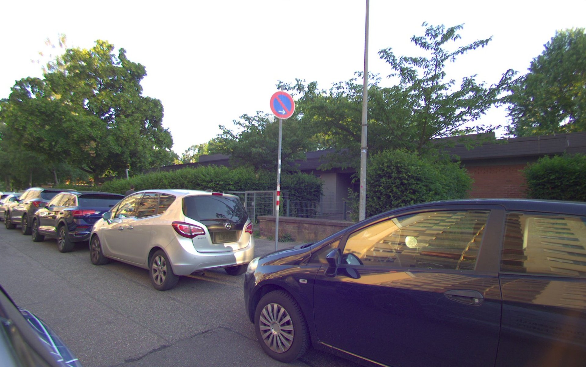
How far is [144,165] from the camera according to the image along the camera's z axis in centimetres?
2184

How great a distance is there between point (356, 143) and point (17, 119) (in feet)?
69.5

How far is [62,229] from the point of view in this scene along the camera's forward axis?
766 cm

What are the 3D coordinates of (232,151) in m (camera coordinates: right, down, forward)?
(-3.04, -1.61, 16.48)

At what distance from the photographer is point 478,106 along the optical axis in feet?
30.1

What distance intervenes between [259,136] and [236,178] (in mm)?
3990

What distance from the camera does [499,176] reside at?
14.6 meters

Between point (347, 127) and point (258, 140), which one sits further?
point (258, 140)

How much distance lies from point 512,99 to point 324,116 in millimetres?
6091

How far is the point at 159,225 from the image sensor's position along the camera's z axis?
4.84m

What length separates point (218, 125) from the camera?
16102mm

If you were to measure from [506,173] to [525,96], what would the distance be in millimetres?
6392

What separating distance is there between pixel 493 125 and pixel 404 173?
16.8 ft

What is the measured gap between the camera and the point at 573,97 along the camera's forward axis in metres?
34.3

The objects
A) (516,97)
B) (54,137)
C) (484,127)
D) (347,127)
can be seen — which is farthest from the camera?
(54,137)

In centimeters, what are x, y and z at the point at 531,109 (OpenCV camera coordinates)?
(3263, -954, 4087)

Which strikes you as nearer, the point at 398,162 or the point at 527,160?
the point at 398,162

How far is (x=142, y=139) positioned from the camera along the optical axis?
74.2ft

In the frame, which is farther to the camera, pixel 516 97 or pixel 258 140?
pixel 258 140

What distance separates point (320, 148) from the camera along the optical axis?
16.6 m

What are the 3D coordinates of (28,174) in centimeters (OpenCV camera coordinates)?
(-2736, -85, 3207)

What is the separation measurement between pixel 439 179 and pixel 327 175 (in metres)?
12.7

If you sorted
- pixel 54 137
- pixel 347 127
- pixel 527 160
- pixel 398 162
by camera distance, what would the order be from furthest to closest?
pixel 54 137
pixel 527 160
pixel 347 127
pixel 398 162
